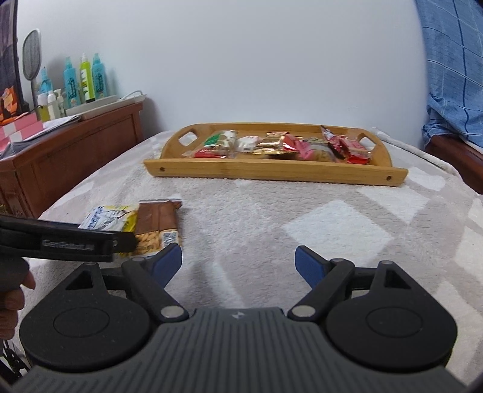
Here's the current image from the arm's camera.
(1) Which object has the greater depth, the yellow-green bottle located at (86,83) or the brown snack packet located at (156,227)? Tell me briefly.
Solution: The yellow-green bottle.
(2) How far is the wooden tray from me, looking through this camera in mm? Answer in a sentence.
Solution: The camera is 308 mm from the wooden tray.
